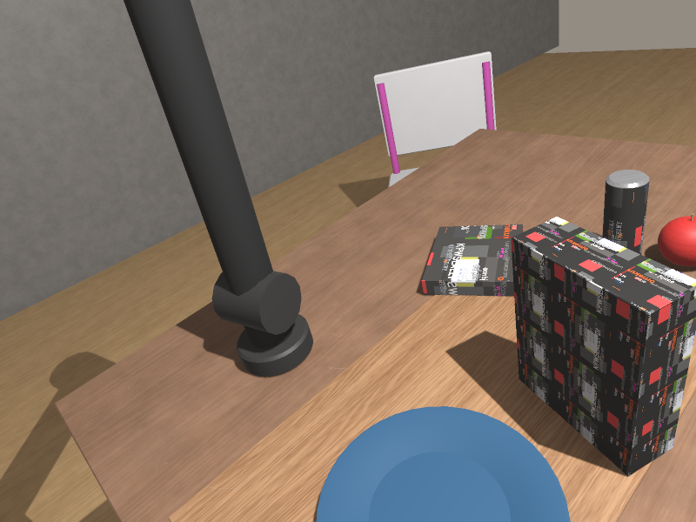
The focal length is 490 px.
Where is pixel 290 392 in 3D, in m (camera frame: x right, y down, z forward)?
(-0.078, 0.179, 0.666)

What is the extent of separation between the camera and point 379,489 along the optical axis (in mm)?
512

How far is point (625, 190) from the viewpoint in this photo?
2.182 ft

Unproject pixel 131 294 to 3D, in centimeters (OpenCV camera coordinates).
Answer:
(-114.9, 17.8, 261.1)

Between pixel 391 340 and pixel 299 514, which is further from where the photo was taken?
pixel 391 340

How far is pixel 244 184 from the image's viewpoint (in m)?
0.61

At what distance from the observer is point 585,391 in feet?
1.57

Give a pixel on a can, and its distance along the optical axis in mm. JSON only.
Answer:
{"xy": [625, 208], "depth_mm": 678}

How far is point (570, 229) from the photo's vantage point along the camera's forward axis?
1.569ft

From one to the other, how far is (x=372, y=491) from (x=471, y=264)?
0.38 meters

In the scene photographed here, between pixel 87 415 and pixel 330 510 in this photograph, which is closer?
pixel 330 510

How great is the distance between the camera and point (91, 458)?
0.65 meters

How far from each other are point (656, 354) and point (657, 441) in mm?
126

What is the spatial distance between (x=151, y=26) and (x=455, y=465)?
0.55 metres

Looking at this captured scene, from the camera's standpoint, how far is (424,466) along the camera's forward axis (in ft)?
1.72

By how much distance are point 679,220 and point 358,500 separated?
0.57m

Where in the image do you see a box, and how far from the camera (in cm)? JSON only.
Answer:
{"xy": [471, 261], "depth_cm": 77.3}

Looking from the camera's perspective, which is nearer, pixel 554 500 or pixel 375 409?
pixel 554 500

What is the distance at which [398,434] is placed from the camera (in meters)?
0.55
